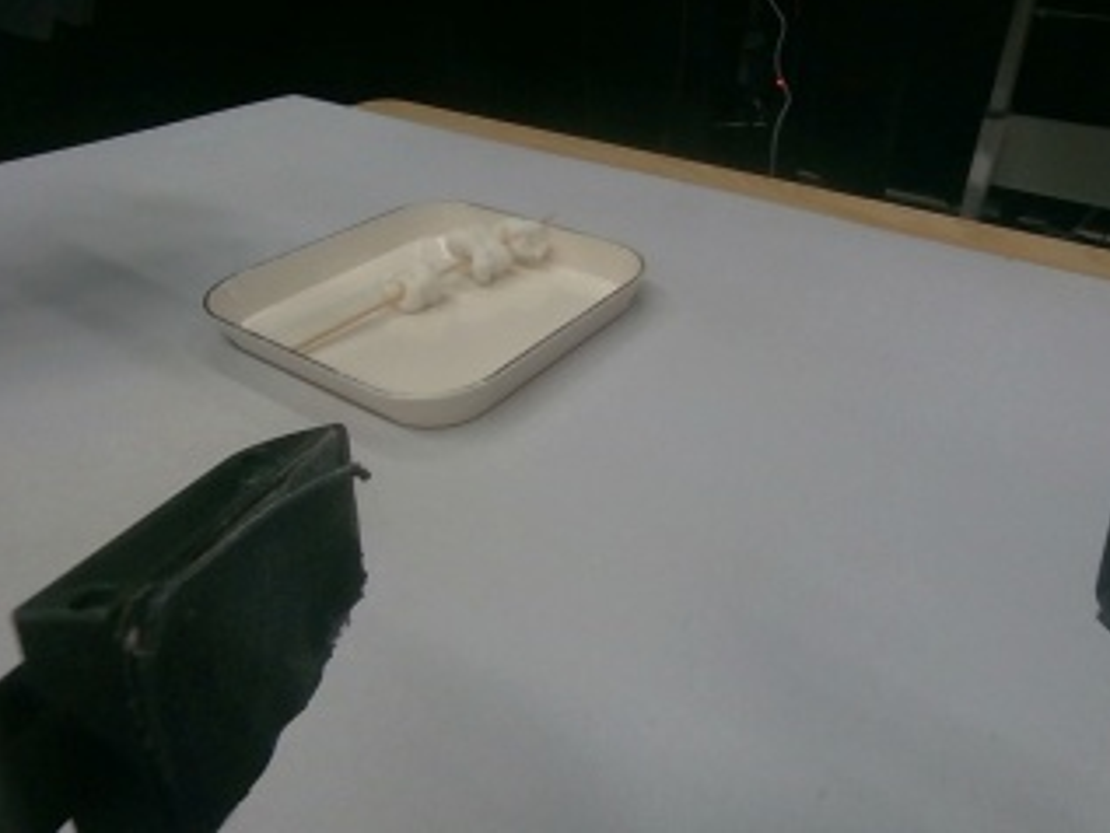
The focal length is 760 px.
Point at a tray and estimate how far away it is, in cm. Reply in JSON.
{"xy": [425, 365], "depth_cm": 30.6}
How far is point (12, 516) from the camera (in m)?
0.237
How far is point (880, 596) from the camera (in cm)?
21.5
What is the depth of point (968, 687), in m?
0.191
